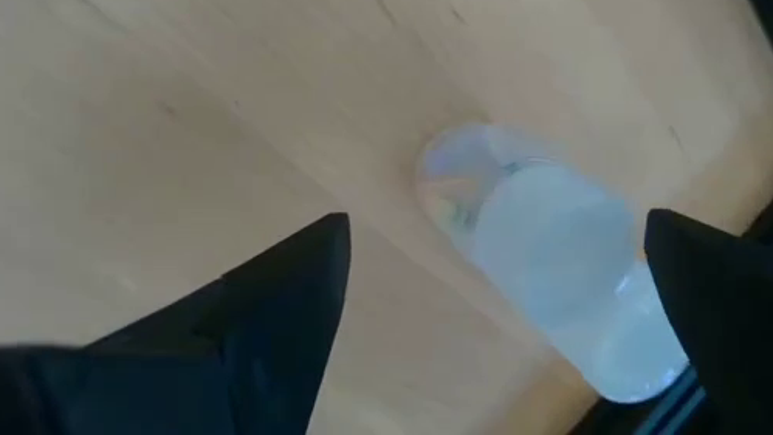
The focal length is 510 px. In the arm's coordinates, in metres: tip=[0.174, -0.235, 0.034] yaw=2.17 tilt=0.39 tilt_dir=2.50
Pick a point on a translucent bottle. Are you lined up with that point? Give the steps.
Translucent bottle: at (552, 271)
Where the gripper would land: (498, 242)
Error right in the image ≈ 0.009 m
Error up in the image ≈ -0.005 m
Image right, in the arm's axes = (cos(yaw), sin(yaw)) = (cos(2.17), sin(2.17)) = (-0.564, 0.826)
Image up, in the arm's axes = (-sin(yaw), cos(yaw)) = (-0.826, -0.564)
Move = error right · image right + error up · image up = 0.009 · (-0.564, 0.826) + (-0.005) · (-0.826, -0.564) = (-0.001, 0.010) m
Target = tip + move = (0.174, -0.235) + (-0.001, 0.010) = (0.173, -0.225) m
Length of the move = √((-0.001)² + 0.010²) = 0.010 m
Lined up (within 0.02 m)? 0.010 < 0.02, so yes
